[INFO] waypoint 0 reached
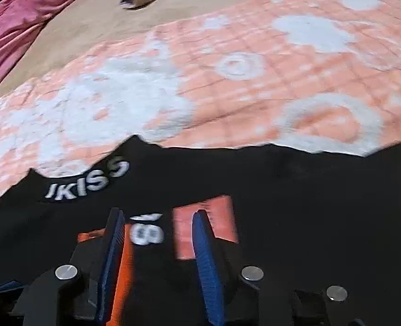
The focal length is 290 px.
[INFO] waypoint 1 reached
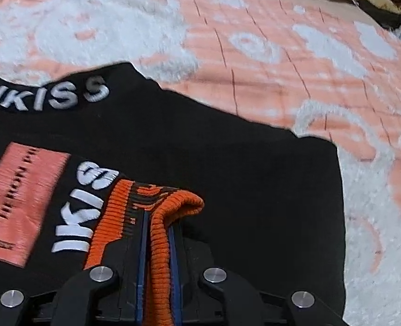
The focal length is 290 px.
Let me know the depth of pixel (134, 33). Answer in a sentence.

The distance between the lens and pixel (134, 33) is 282 mm.

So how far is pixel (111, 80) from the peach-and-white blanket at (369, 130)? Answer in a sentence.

The 3D distance between pixel (111, 80) and the peach-and-white blanket at (369, 130) comes to 228 mm.

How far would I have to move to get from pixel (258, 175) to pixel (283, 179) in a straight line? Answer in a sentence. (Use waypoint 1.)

The actual distance between pixel (258, 175) and pixel (283, 179) is close to 14 mm.

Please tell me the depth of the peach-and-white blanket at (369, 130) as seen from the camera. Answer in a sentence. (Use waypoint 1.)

The peach-and-white blanket at (369, 130) has a depth from the camera of 232 mm.

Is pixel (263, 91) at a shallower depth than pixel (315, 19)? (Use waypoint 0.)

Yes

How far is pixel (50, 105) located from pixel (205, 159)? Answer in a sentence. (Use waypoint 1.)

The segment joining pixel (50, 105) and pixel (205, 159) has a length of 112 mm.

